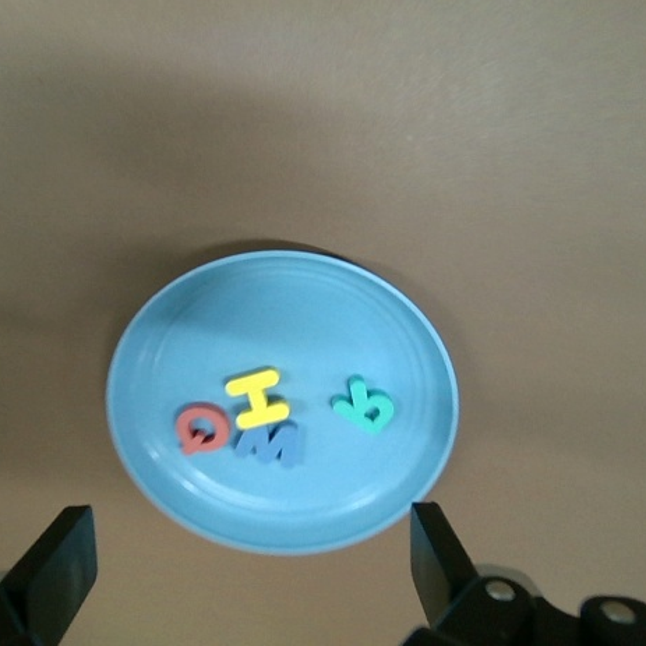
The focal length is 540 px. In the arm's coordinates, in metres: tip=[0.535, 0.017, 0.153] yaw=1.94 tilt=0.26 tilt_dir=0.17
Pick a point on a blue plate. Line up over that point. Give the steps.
Blue plate: at (309, 317)
Where the gripper would land: (281, 319)
Gap right in the picture ≈ 0.016 m
Gap up in the picture ≈ 0.002 m
Picture right, in the arm's axes = (cos(yaw), sin(yaw)) = (cos(1.94), sin(1.94)) = (-0.361, 0.933)
Picture up, in the arm's axes = (-sin(yaw), cos(yaw)) = (-0.933, -0.361)
Move = gap right * picture right + gap up * picture up = 0.016 * (-0.361, 0.933) + 0.002 * (-0.933, -0.361) = (-0.008, 0.014) m
Target = tip + move = (0.535, 0.017) + (-0.008, 0.014) = (0.527, 0.031) m
Distance to move = sqrt((-0.008)^2 + 0.014^2) = 0.016 m
Lined up to begin with (within 0.02 m)? 0.016 < 0.02, so yes
